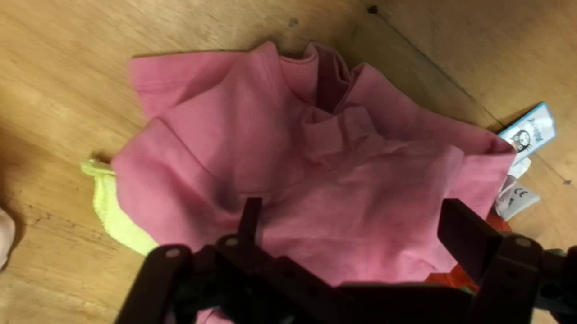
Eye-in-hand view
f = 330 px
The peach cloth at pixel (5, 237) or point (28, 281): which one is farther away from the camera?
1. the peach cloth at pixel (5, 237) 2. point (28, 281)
2. point (28, 281)

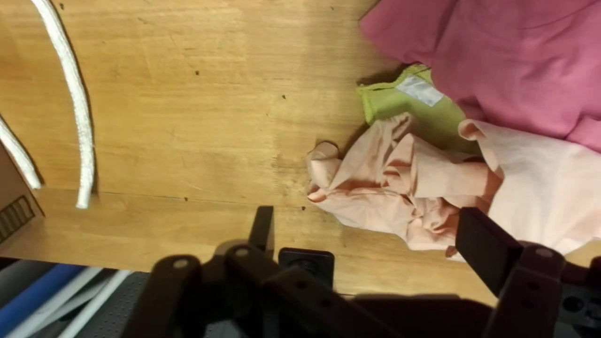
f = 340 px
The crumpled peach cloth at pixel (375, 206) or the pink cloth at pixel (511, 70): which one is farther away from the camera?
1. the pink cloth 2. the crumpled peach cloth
2. the crumpled peach cloth

